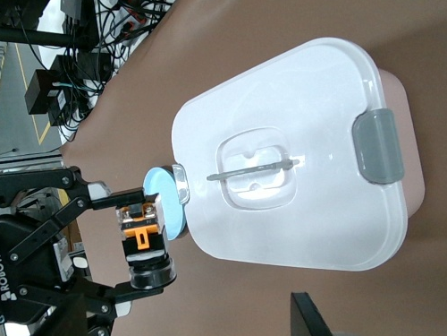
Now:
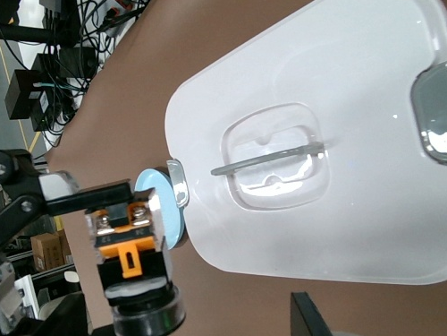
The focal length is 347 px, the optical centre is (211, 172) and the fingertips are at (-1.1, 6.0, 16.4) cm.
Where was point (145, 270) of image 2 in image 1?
[151, 245]
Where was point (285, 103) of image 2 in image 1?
[265, 127]
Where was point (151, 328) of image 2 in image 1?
[154, 281]
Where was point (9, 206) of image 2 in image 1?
[70, 203]
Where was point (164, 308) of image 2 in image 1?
[162, 269]
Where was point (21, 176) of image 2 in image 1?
[76, 184]
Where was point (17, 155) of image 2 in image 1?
[74, 171]
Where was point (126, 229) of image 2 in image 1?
[140, 219]
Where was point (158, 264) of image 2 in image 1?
[159, 242]
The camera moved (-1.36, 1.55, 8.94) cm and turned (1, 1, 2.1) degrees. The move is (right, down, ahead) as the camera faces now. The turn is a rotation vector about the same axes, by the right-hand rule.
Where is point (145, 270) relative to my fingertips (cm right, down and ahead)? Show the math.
Same point in image 1: (151, 245)
Lens distortion: small, but the parallax is too slight for a reliable depth
Estimated depth: about 17.5 cm
Right of the camera = (x - centre x) * depth / focal length = (145 - 211) * 17.5 / 347 = -3.3 cm
Down from the camera = (y - centre y) * depth / focal length = (270 - 172) * 17.5 / 347 = 4.9 cm
From the fingertips = (right, down, depth) - fingertips = (-3.3, 4.9, 17.5) - (-1.1, 6.0, 16.4) = (-2.2, -1.1, 1.1) cm
Is that point where the fingertips would close? maybe
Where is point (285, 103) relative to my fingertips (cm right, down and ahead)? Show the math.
Same point in image 1: (265, 127)
Lens distortion: small
Without the rotation = (265, 127) rotated by (-1, -1, -2.1) degrees = (257, 131)
Shift in x = 257 - 285 = -28 px
Pixels from centre = 257 - 211 = 46 px
Depth = (focal length * move right - pixels from centre * move ahead) / shift = (347 * (-1.36) - 46 * 8.94) / (-28) = (-471.92 - 411.24) / (-28) = -883.16 / (-28) = 31.5 cm
Right of the camera = (x - centre x) * depth / focal length = (285 - 211) * 31.5 / 347 = 6.7 cm
Down from the camera = (y - centre y) * depth / focal length = (103 - 172) * 31.5 / 347 = -6.3 cm
From the fingertips = (right, down, depth) - fingertips = (6.7, -6.3, 31.5) - (-1.1, 6.0, 16.4) = (7.8, -12.3, 15.1) cm
Is that point where the fingertips would close? no
